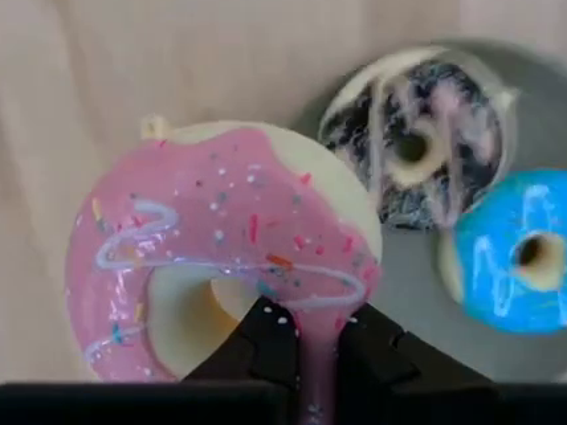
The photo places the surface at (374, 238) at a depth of 8.6cm.
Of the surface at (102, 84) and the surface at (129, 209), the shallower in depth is the surface at (129, 209).
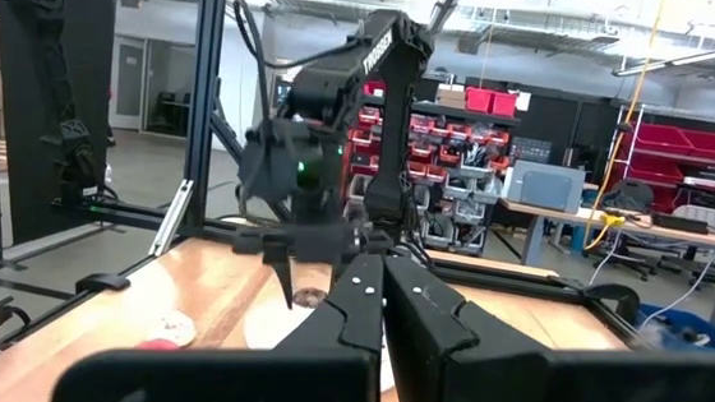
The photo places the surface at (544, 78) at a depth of 469.9cm.
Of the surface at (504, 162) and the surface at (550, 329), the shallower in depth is the surface at (550, 329).
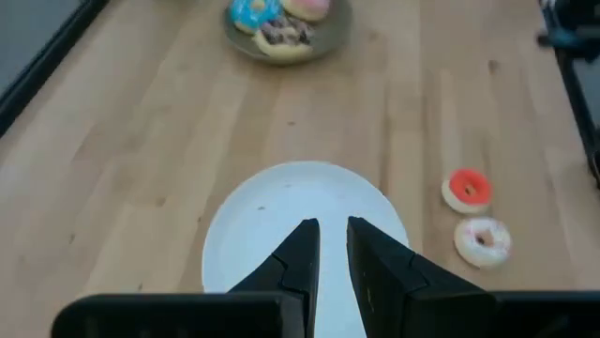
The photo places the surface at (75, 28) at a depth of 47.8cm.
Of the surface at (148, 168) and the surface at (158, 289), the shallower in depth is the surface at (158, 289).
